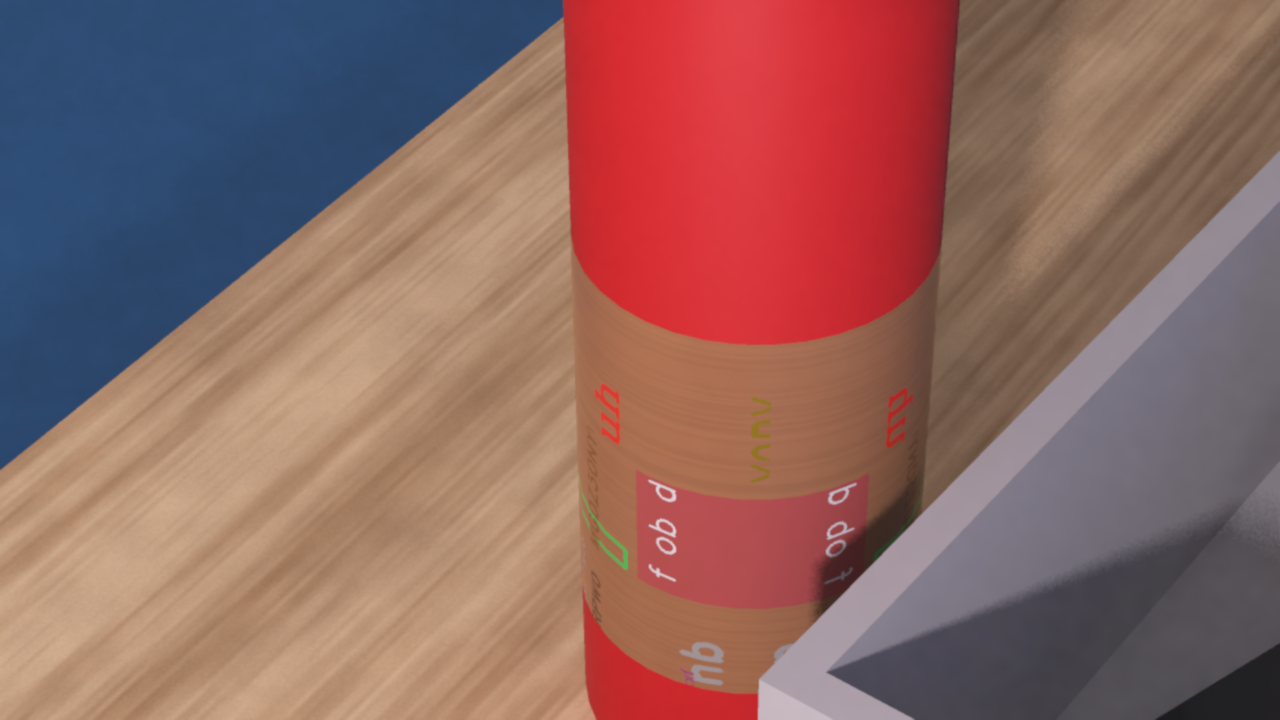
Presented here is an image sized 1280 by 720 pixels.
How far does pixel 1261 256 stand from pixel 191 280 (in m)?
1.31

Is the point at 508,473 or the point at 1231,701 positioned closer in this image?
the point at 1231,701

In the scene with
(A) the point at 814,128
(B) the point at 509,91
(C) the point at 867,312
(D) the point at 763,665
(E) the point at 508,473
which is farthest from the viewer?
(B) the point at 509,91

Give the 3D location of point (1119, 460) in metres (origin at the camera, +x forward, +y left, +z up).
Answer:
(0.706, -0.121, -0.025)

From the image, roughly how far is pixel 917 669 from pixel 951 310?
254 millimetres

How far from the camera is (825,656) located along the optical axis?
607mm

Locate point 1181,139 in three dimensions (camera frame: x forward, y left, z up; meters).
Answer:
(0.952, -0.184, 0.075)

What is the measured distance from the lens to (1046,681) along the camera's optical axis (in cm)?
72.9

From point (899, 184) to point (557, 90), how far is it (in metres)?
0.37

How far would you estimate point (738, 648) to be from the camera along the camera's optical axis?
0.70 metres

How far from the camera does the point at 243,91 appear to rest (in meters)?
2.13

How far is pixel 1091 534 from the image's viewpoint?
0.71 meters

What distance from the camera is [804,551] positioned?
67.6 cm

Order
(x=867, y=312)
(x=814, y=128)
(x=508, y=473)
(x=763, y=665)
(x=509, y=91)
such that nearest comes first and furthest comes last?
(x=814, y=128) → (x=867, y=312) → (x=763, y=665) → (x=508, y=473) → (x=509, y=91)

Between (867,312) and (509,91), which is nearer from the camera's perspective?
(867,312)

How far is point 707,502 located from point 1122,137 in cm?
34.1

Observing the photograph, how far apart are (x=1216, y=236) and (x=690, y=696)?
178 mm

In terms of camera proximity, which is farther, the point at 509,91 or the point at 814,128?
the point at 509,91

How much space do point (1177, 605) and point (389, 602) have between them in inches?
8.66

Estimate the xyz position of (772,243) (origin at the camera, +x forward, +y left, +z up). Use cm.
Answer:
(61.3, -2.9, 2.5)

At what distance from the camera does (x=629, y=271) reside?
63.3cm

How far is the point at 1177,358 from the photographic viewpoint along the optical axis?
711 mm

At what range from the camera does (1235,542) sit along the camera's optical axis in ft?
2.62
